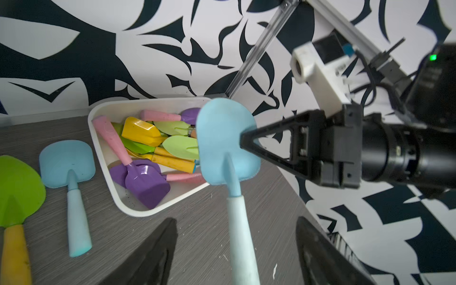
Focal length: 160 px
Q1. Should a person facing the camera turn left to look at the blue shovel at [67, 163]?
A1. no

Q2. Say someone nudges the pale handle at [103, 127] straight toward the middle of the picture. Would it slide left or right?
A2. right

